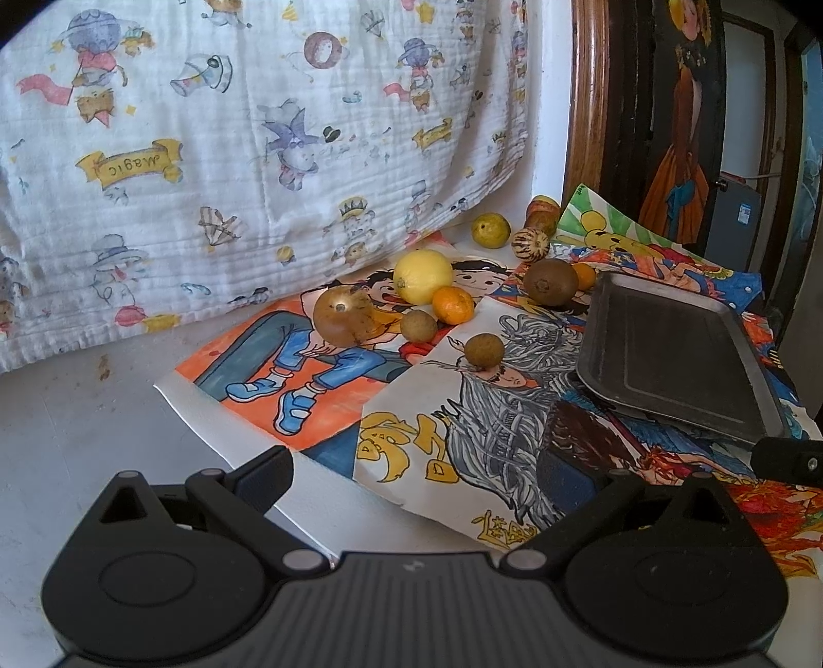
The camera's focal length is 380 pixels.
Operator: Identify the smaller object in real life: the kiwi at (418, 328) or the yellow lemon at (489, 228).
Robot: kiwi
Operator: Which way must the grey metal tray at (664, 351) move to reach the kiwi at (418, 328), left or right?
Robot: left
Operator: Does the grey metal tray at (664, 351) need to move down or up in the image so that it reaches the yellow lemon at (489, 228)?
Robot: up
Operator: Taking the kiwi at (418, 328) as the fixed target, in which direction, right or left, must the brown round fruit at (550, 281) travel within the frame?
Robot: left
Operator: Which horizontal direction does the grey metal tray at (664, 351) take toward the yellow lemon at (489, 228) in this image, right or left?
Robot: left
Operator: The grey metal tray at (664, 351) is staying where it is; to get the yellow lemon at (489, 228) there, must it go farther from the camera or closer to it?
Robot: closer
